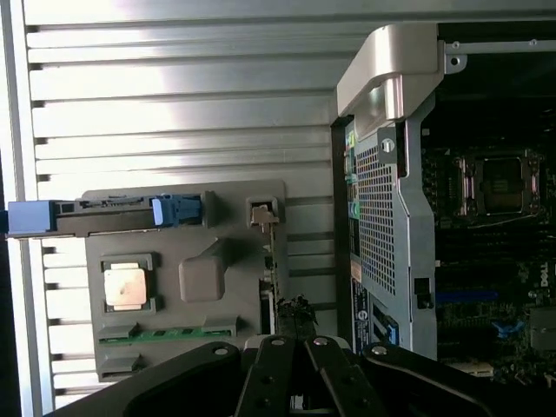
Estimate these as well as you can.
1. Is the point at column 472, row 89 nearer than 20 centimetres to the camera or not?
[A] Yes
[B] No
B
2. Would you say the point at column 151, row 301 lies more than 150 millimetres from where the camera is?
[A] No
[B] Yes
B
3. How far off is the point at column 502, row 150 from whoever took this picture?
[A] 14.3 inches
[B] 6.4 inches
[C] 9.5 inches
A
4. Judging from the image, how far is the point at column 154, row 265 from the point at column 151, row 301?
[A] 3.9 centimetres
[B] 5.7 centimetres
A
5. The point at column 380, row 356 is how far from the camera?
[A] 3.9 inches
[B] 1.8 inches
A
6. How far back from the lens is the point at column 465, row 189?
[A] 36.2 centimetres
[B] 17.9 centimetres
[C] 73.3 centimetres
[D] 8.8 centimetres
A
